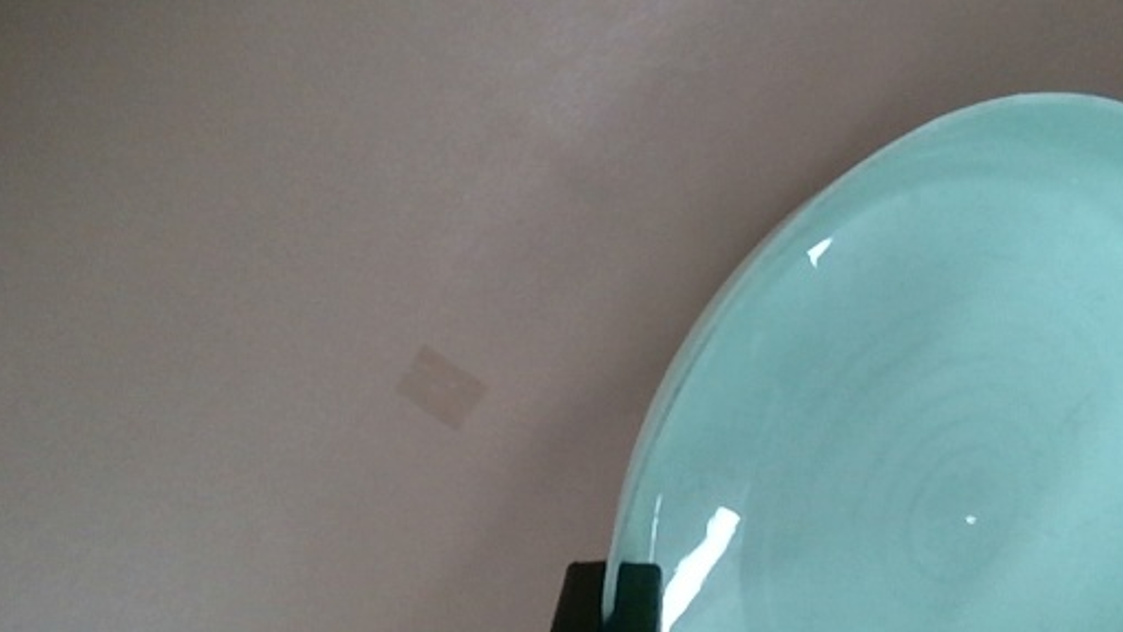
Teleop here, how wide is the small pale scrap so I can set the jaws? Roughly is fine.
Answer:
approximately 3 centimeters
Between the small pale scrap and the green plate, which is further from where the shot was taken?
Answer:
the small pale scrap
